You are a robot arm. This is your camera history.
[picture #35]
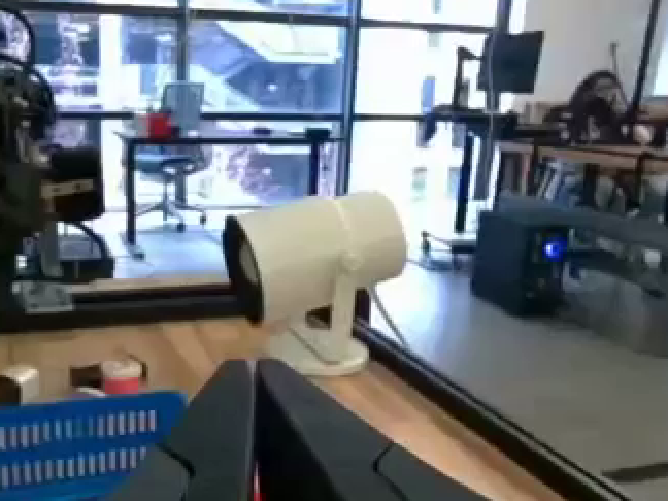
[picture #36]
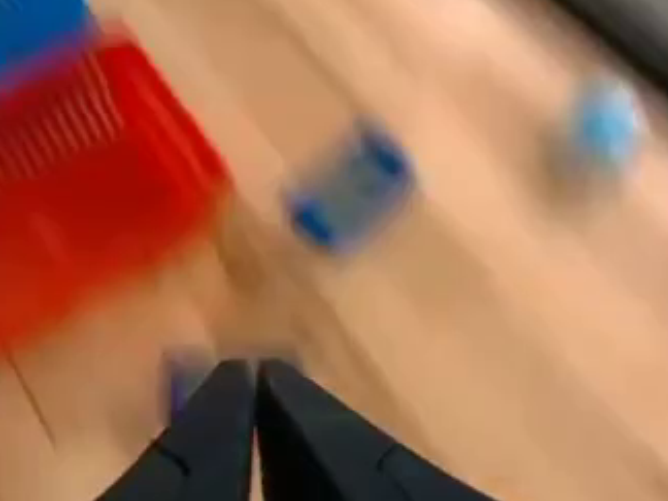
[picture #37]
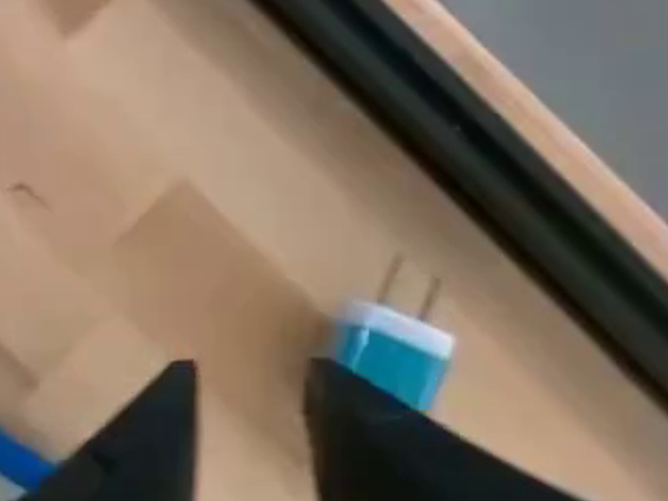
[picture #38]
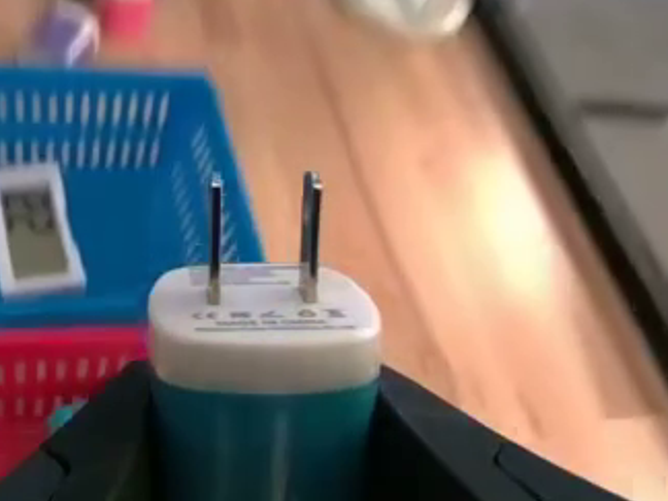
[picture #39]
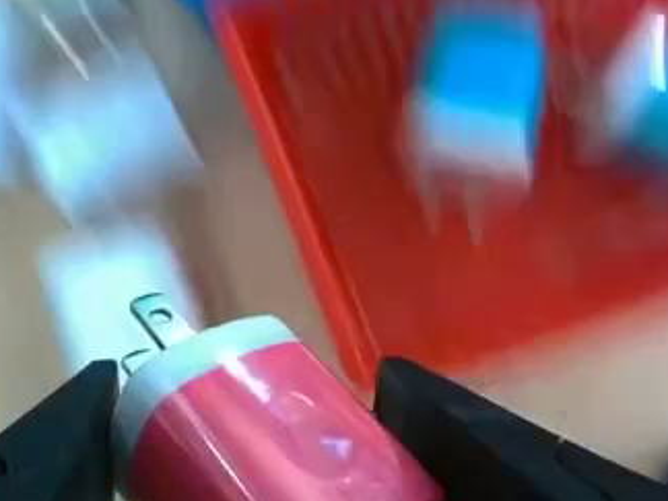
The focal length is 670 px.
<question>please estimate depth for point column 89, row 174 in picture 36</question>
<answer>It's roughly 1 foot from the lens.</answer>
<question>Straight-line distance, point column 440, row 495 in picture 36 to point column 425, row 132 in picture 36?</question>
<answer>roughly 1 foot</answer>
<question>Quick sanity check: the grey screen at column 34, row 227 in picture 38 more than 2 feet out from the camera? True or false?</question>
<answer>False.</answer>
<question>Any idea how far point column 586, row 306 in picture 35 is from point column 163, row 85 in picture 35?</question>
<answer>I'd say 9 feet.</answer>
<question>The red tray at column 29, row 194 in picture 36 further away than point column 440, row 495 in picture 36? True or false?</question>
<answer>True.</answer>
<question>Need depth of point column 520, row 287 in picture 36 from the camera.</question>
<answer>Estimated at 1 foot.</answer>
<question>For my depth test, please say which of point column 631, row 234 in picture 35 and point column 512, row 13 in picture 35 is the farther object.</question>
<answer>I'd go with point column 512, row 13 in picture 35.</answer>
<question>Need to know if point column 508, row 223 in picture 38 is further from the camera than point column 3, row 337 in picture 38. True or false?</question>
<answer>True.</answer>
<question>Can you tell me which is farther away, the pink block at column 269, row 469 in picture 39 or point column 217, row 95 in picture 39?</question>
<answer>Looks like point column 217, row 95 in picture 39.</answer>
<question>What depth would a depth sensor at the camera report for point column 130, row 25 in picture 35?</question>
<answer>14 feet or so.</answer>
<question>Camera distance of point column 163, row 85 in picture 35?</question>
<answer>Approximately 14 feet.</answer>
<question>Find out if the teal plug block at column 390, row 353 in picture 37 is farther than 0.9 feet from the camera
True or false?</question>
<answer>False.</answer>
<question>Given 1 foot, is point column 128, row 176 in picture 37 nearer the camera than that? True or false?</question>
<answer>True.</answer>
